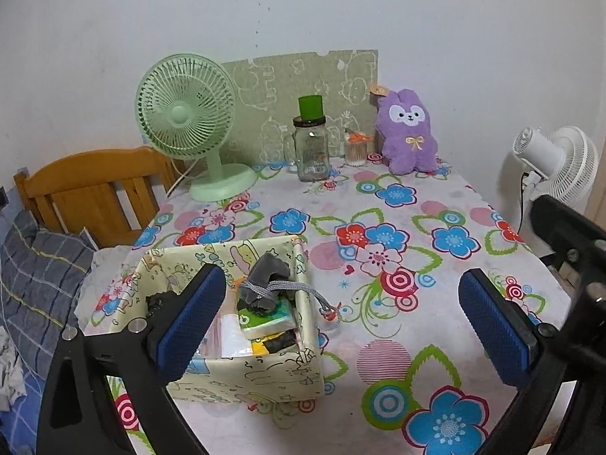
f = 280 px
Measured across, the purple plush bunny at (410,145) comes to 12cm.
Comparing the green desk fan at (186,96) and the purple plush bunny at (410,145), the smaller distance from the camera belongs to the green desk fan.
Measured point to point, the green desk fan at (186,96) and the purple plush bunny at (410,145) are 48cm apart.
